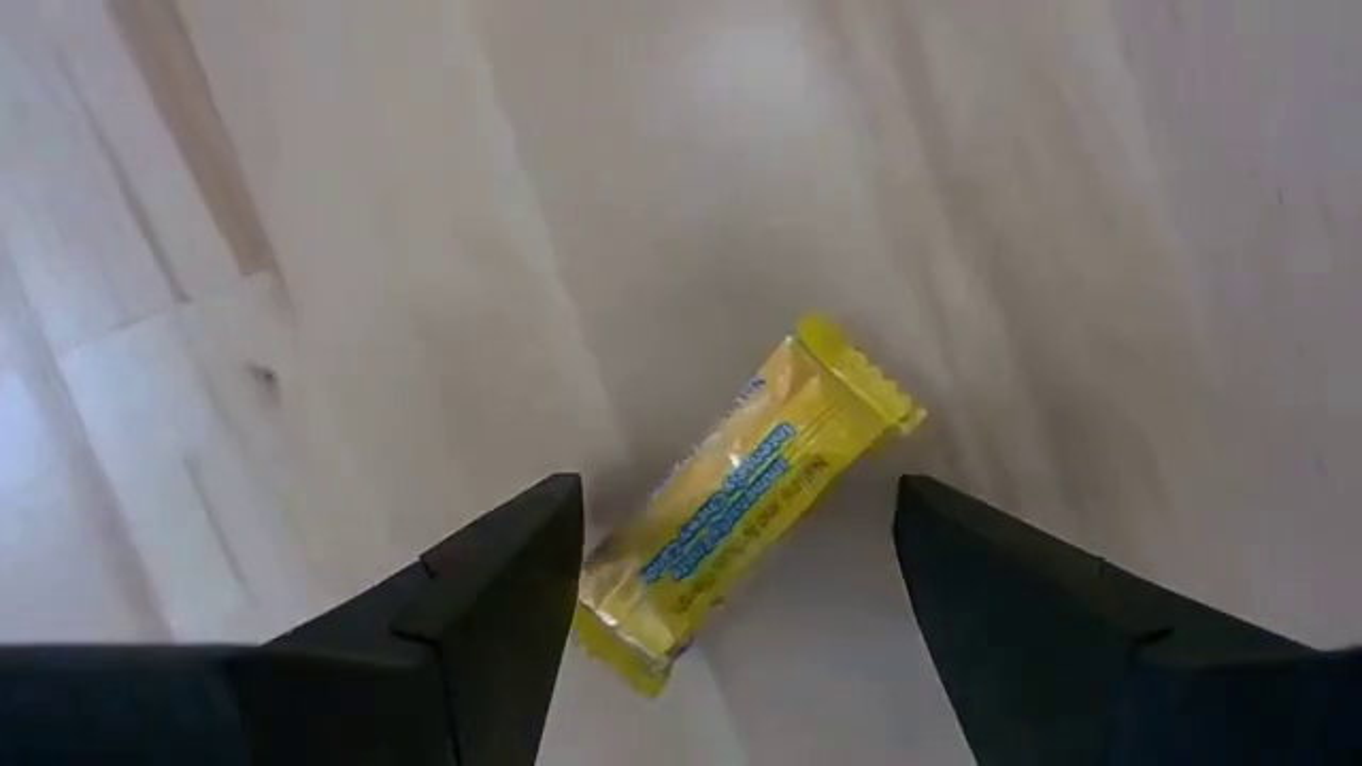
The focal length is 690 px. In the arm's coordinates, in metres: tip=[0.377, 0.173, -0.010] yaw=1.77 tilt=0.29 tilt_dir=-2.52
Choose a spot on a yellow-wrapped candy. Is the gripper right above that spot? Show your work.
Yellow-wrapped candy: at (820, 403)
Going straight down, the gripper lands at: (749, 509)
Offset right in the image ~ 0.011 m
Offset up in the image ~ 0.017 m
Image right, in the arm's axes = (cos(yaw), sin(yaw)) = (cos(1.77), sin(1.77)) = (-0.198, 0.980)
Image up, in the arm's axes = (-sin(yaw), cos(yaw)) = (-0.980, -0.198)
Move = offset right * image right + offset up * image up = 0.011 * (-0.198, 0.980) + 0.017 * (-0.980, -0.198) = (-0.019, 0.007) m
Target = tip + move = (0.377, 0.173) + (-0.019, 0.007) = (0.358, 0.180) m
Distance to move = sqrt((-0.019)**2 + 0.007**2) = 0.02025 m
Lined up (within 0.02 m)? 0.02025 >= 0.02, so no
